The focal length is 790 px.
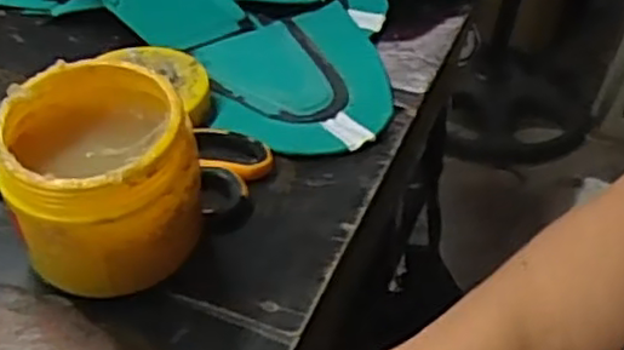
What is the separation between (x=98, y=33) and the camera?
1.979ft

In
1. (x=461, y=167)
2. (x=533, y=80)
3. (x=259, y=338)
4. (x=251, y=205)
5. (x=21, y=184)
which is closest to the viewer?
(x=21, y=184)

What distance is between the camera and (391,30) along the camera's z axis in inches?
24.73

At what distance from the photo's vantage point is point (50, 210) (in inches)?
13.51

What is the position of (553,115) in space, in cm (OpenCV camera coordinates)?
(53.9, -13.3, 178.1)

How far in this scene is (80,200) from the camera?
1.111 feet

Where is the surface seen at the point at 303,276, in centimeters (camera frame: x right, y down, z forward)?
(-0.5, 5.4, 41.6)

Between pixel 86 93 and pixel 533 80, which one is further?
pixel 533 80

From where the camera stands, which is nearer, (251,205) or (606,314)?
(606,314)

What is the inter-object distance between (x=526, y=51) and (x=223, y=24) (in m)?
1.419

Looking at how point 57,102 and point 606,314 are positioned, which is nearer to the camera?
point 606,314

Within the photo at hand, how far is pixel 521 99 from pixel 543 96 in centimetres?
6.4

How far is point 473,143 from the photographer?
167.3 cm

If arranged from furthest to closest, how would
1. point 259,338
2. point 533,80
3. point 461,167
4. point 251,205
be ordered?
point 533,80, point 461,167, point 251,205, point 259,338

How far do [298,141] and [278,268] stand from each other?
11.5cm

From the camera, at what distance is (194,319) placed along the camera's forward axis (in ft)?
1.281

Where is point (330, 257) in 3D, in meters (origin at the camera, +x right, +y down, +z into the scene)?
(0.010, 0.045, 0.430)

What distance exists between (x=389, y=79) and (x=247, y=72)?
10.2 cm

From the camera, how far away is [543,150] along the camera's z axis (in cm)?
170.6

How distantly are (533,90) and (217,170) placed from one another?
1468 mm

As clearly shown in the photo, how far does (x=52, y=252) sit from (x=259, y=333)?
0.106 m

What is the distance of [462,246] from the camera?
5.025 ft

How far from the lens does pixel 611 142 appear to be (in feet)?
5.703
